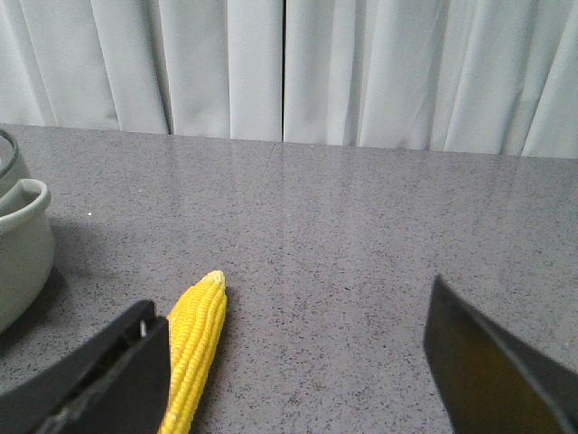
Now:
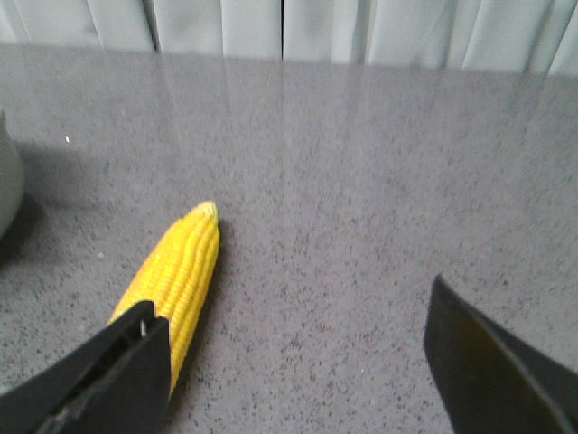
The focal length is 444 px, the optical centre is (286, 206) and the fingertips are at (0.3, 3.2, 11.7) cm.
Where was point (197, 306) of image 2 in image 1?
[207, 363]
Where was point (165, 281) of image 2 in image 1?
[180, 340]
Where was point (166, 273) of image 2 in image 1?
[181, 332]
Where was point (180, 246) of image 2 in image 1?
[193, 309]
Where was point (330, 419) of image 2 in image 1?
out of view
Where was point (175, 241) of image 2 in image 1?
[189, 305]
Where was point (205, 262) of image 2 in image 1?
[214, 324]
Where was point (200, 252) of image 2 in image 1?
[210, 315]
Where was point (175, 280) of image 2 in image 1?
[189, 339]
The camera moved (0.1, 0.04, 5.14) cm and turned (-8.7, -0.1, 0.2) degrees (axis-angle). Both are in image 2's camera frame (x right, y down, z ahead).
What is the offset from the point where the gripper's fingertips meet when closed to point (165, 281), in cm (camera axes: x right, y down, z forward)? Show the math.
In image 1: (180, 340)
Lens distortion: small
Without the rotation = (180, 340) rotated by (8.7, 0.1, -0.2) degrees = (185, 269)
Parallax in x = 185 - 165 = 20 px
Pixels from centre = 185 - 286 = -101 px
Depth = (focal length * move right - pixels from centre * move ahead) / parallax = (444 * 0.1 - (-101) * 5.14) / 20 = (44.4 - (-519.14)) / 20 = 563.54 / 20 = 28.2 cm
Right of the camera = (x - centre x) * depth / focal length = (165 - 286) * 28.2 / 444 = -7.7 cm
Down from the camera = (y - centre y) * depth / focal length = (281 - 206) * 28.2 / 444 = 4.8 cm
From the fingertips = (right, down, depth) - fingertips = (-7.7, 4.8, 28.2) - (0.3, 3.2, 11.7) = (-8.0, 1.6, 16.5) cm
Between the fingers? no
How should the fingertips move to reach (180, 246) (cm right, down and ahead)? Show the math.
In image 1: (193, 309)
Lens distortion: small, but the point shifts too little to triangulate reliably
Depth by eye: about 30.8 cm
Right of the camera = (x - centre x) * depth / focal length = (180 - 286) * 30.8 / 444 = -7.4 cm
Down from the camera = (y - centre y) * depth / focal length = (246 - 206) * 30.8 / 444 = 2.8 cm
From the fingertips = (right, down, depth) - fingertips = (-7.4, 2.8, 30.8) - (0.3, 3.2, 11.7) = (-7.7, -0.4, 19.1) cm
Between the fingers? no
